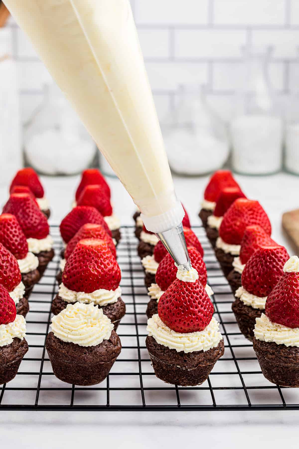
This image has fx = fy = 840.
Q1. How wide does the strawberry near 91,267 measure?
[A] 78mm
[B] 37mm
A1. B

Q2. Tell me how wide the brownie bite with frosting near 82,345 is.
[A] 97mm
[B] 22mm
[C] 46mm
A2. C

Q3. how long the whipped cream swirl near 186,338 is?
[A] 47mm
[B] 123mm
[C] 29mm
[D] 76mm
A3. A

